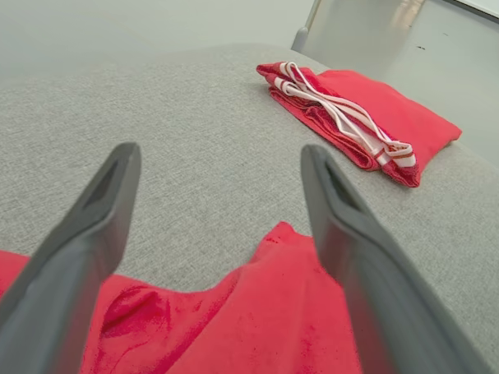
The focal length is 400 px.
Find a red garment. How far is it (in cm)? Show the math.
Pixel: (403, 128)
Endpoints: (266, 64), (430, 159)
Size in the image = √((430 - 266)² + (159 - 64)²) = 190 px
Physical size ≈ 19.1 cm
Depth = focal length · physical size / size in the image = 400 · 19.1 / 190 = 40.2 cm
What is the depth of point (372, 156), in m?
0.362
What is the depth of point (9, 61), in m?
0.634
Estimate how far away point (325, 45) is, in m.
1.873
